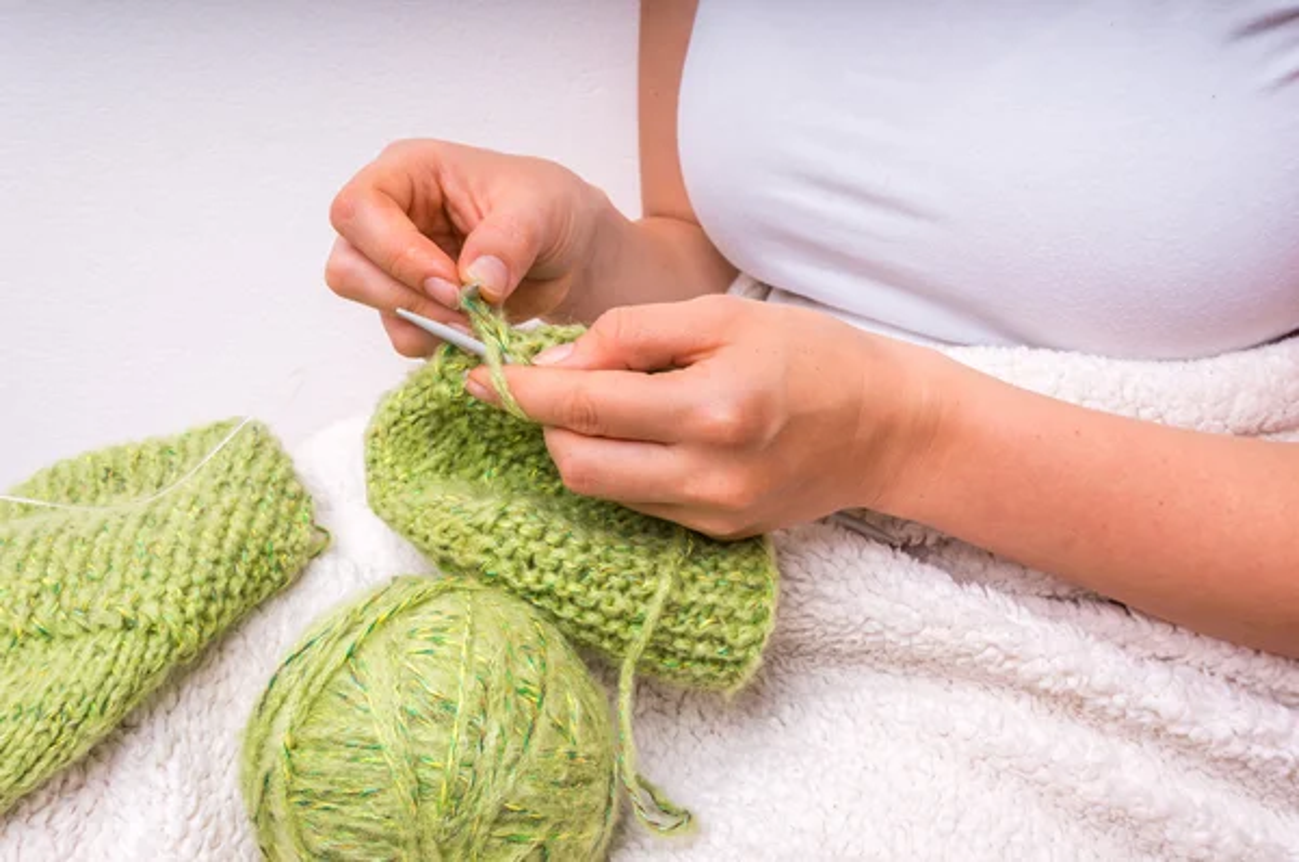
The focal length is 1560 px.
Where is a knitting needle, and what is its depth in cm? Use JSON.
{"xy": [444, 334], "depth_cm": 54.2}
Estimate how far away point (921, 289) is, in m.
0.61
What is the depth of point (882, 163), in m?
0.60
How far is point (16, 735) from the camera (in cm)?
48.8
